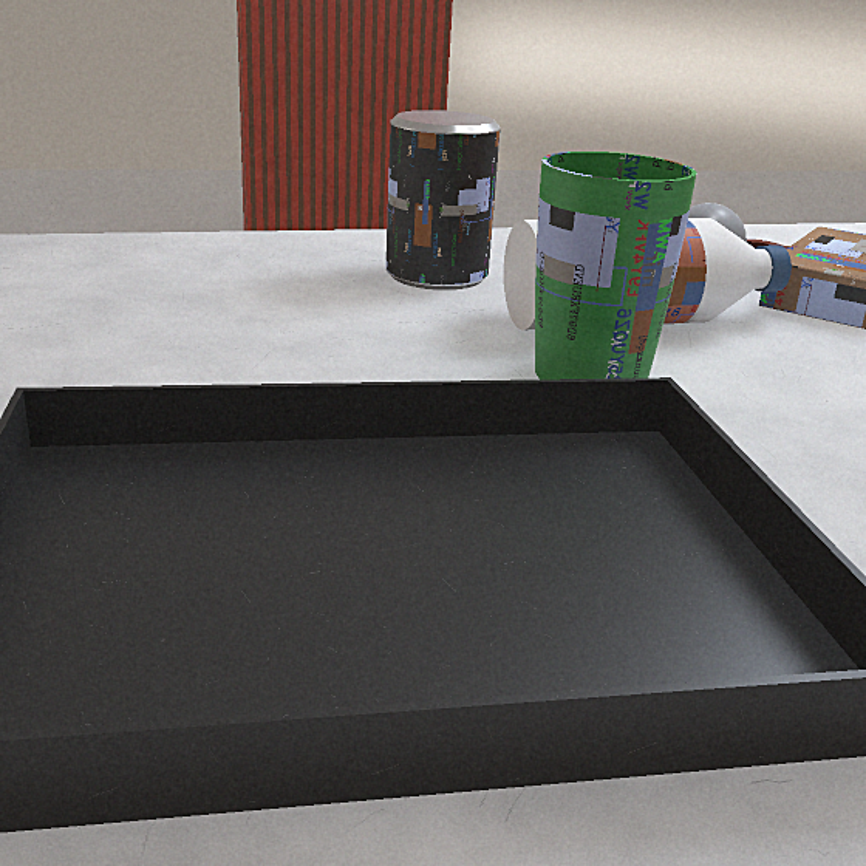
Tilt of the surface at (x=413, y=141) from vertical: 0°
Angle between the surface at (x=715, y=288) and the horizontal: 88°
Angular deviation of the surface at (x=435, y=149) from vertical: 0°
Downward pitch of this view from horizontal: 26°
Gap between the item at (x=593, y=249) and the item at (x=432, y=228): 12 cm
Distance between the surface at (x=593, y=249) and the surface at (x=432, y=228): 19 cm
